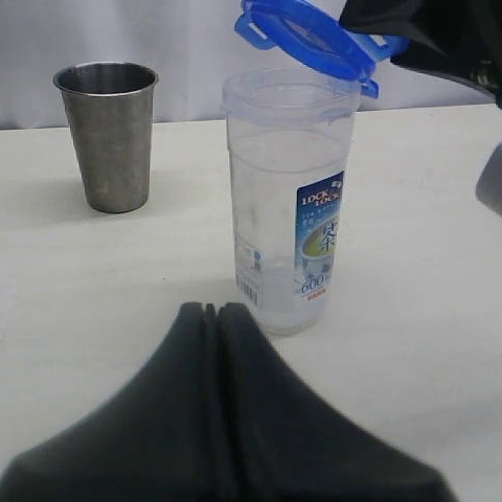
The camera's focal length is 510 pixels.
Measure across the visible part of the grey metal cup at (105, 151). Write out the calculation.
Actual span ≈ 14.0 cm
Edges: (105, 63), (105, 211)
Span in pixels = 211 - 63 = 148 px
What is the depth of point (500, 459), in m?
0.29
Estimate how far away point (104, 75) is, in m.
0.49
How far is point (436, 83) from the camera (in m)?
0.74
